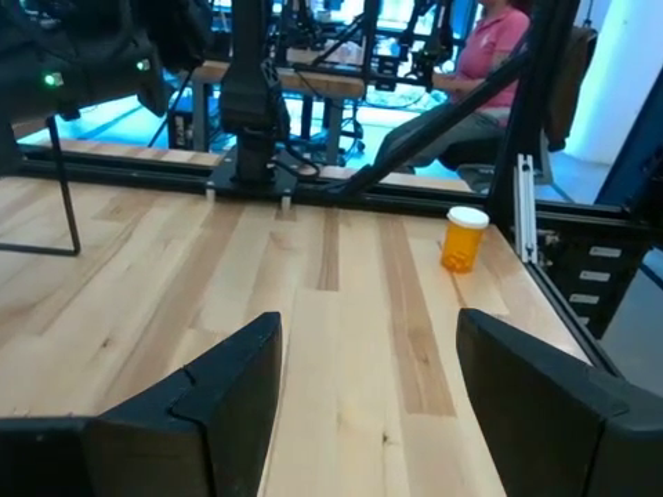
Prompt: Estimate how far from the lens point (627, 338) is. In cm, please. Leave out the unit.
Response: 195.6

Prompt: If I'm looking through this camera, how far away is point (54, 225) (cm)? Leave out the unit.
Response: 52.1

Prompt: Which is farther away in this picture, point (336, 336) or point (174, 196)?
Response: point (174, 196)

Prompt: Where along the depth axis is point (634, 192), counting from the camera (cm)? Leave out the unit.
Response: 69.1

